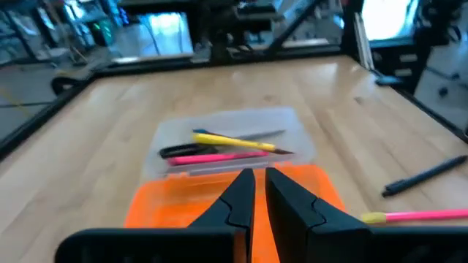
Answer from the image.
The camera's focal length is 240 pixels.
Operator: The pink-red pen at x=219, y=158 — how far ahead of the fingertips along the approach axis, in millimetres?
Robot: The fingertips would draw level with the pink-red pen at x=219, y=158 after a forward move of 199 millimetres.
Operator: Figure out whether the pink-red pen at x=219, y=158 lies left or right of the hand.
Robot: To bring the tool in line with the pink-red pen at x=219, y=158, nudge it left.
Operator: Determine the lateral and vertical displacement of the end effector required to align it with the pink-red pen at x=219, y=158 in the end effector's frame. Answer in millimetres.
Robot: The sideways and vertical offset from the gripper's axis to the pink-red pen at x=219, y=158 is 34 millimetres to the left and 87 millimetres down.
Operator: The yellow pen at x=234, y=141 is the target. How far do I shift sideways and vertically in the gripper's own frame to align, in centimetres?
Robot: In the gripper's own frame, pointing the fingers straight at the yellow pen at x=234, y=141 calls for a shift of 1.3 centimetres to the left and 7.6 centimetres down.
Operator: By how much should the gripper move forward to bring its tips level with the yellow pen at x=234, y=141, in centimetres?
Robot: The yellow pen at x=234, y=141 lies ahead of the gripper tips, along the gripper axis, by 23.4 centimetres.
